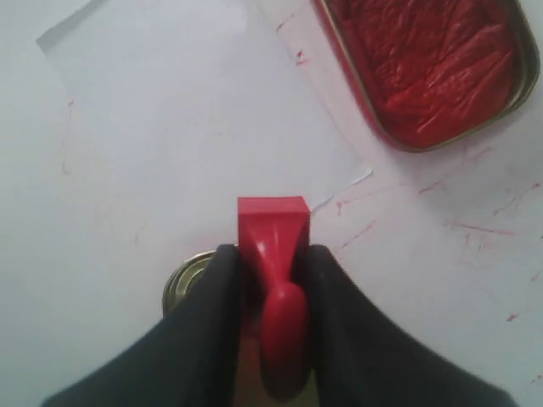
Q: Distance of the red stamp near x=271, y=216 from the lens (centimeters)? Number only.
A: 11.7
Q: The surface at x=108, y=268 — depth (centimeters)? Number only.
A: 22.2
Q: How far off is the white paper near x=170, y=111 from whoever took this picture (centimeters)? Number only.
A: 21.6
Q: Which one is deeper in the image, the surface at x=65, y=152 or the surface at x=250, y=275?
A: surface at x=65, y=152
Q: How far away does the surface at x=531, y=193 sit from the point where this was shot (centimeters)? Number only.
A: 22.3
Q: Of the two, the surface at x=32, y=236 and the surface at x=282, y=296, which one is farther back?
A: surface at x=32, y=236
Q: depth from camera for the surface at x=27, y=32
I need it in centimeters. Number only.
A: 21.2
